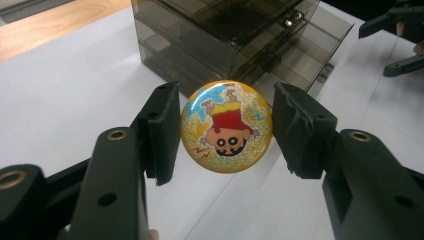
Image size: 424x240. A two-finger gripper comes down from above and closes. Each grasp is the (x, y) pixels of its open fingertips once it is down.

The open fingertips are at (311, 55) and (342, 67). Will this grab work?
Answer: Yes

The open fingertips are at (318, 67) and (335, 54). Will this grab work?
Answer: No

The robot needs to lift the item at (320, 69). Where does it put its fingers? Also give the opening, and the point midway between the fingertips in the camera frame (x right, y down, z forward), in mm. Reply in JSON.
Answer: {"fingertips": [[320, 56], [334, 65]], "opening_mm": 24, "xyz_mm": [165, -85, 309]}

